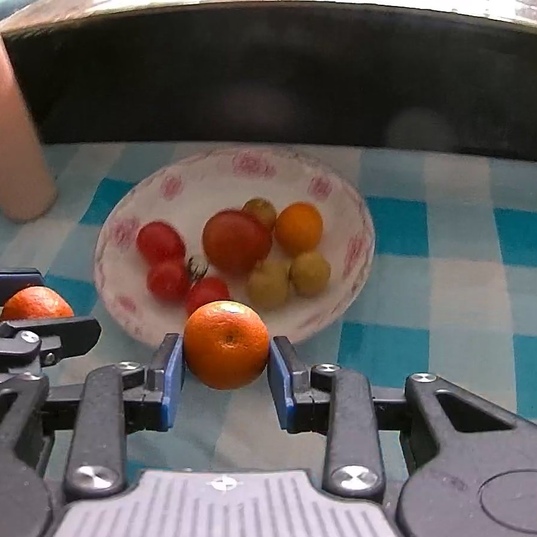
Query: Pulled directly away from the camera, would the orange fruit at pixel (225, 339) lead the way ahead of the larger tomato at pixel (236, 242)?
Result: No.
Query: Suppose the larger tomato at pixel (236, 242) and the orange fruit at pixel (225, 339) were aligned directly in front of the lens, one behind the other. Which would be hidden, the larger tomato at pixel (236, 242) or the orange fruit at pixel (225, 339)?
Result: The larger tomato.
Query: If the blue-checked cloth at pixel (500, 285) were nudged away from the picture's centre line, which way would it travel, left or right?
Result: Right.
